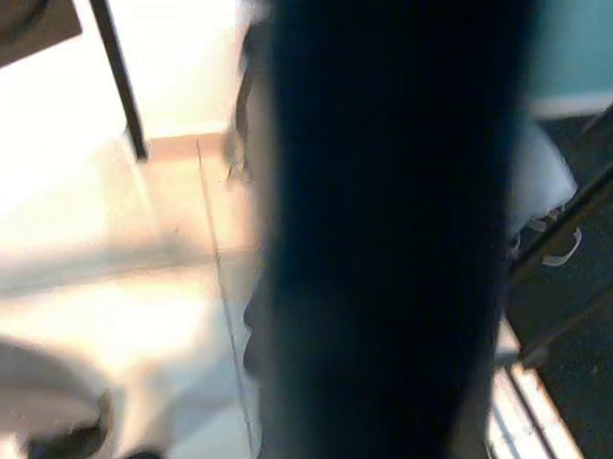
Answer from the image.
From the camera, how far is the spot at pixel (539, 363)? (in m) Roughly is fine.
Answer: The camera is 0.95 meters from the spot at pixel (539, 363).
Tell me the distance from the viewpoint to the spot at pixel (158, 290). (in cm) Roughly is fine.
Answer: Depth: 101 centimeters.
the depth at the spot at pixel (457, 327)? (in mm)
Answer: Its depth is about 90 millimeters.
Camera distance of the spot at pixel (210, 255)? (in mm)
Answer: I'd estimate 1082 millimeters.
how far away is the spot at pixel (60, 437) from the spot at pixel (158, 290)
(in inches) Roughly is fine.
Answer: It's about 16 inches.
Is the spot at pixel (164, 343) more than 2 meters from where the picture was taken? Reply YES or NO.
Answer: NO
